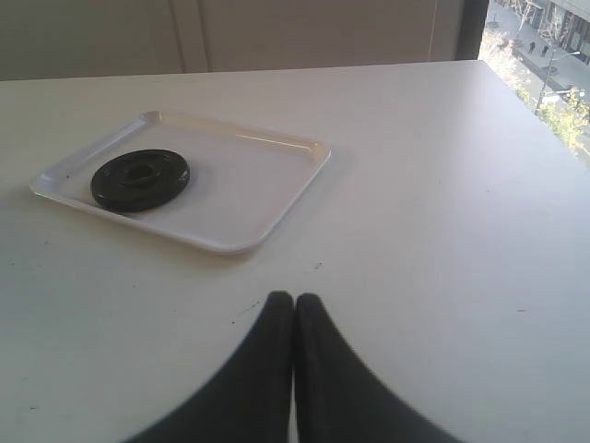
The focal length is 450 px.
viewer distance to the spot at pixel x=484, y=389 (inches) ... 10.7
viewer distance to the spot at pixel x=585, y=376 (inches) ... 10.8
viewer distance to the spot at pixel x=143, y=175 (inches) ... 18.1
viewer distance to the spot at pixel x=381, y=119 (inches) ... 22.4
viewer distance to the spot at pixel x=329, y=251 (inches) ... 14.9
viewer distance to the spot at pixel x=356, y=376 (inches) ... 3.1
